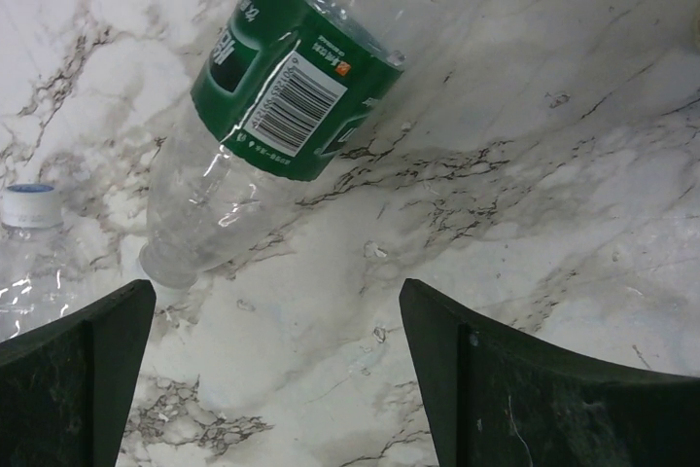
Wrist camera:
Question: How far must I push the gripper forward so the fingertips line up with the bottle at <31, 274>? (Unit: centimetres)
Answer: Looking down the gripper's axis, the fingertips are behind the bottle at <31, 274> by 9.1 cm.

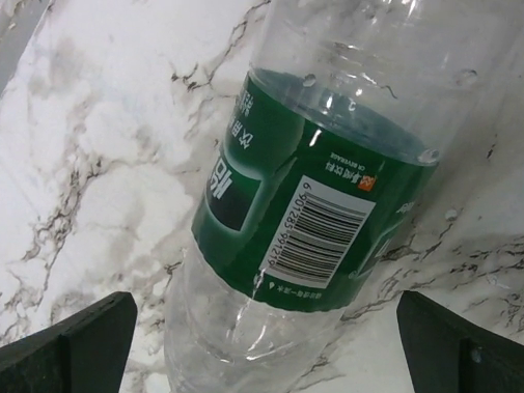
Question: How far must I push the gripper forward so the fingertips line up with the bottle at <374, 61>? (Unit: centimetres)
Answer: Looking down the gripper's axis, the fingertips are behind the bottle at <374, 61> by 7.2 cm.

